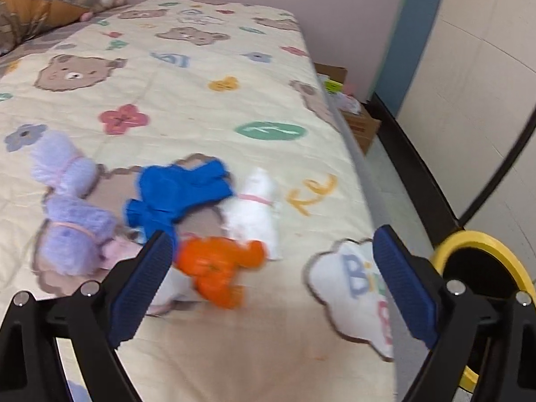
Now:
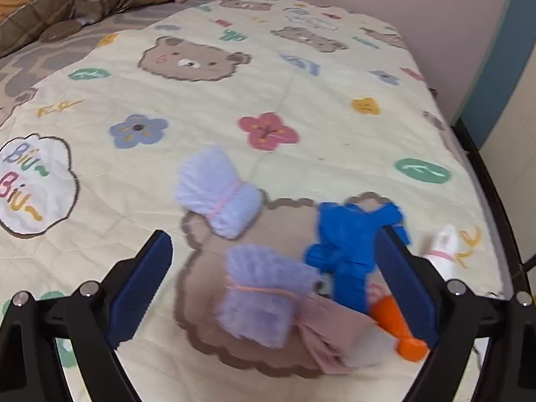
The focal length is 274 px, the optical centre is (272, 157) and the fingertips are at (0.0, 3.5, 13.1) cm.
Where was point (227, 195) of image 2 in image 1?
[63, 167]
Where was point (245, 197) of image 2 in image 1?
[78, 167]
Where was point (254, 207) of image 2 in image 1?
[88, 176]
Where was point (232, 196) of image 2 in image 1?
[67, 167]
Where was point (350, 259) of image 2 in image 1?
[153, 207]
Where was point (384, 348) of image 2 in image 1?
[181, 286]
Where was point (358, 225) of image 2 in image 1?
[164, 179]
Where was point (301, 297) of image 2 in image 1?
[96, 235]
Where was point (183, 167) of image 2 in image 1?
[32, 149]
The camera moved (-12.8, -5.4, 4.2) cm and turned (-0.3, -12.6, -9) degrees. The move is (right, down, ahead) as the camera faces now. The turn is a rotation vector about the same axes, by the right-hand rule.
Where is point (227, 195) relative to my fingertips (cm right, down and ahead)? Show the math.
In image 1: (63, 167)
Lens distortion: too large to triangulate
Estimated depth ≈ 23.0 cm
Right of the camera = (x - centre x) · depth / focal length = (227 - 272) · 23.0 / 274 = -3.8 cm
Down from the camera = (y - centre y) · depth / focal length = (195 - 157) · 23.0 / 274 = 3.2 cm
From the fingertips = (right, down, depth) - fingertips = (-3.8, 3.2, 23.0) - (0.0, 3.5, 13.1) = (-3.8, -0.3, 9.9) cm
Between the fingers? no
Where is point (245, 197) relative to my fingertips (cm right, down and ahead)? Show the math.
In image 1: (78, 167)
Lens distortion: too large to triangulate
Estimated depth ≈ 24.1 cm
Right of the camera = (x - centre x) · depth / focal length = (245 - 272) · 24.1 / 274 = -2.4 cm
Down from the camera = (y - centre y) · depth / focal length = (197 - 157) · 24.1 / 274 = 3.5 cm
From the fingertips = (right, down, depth) - fingertips = (-2.4, 3.5, 24.1) - (0.0, 3.5, 13.1) = (-2.4, 0.0, 11.0) cm
Between the fingers? no
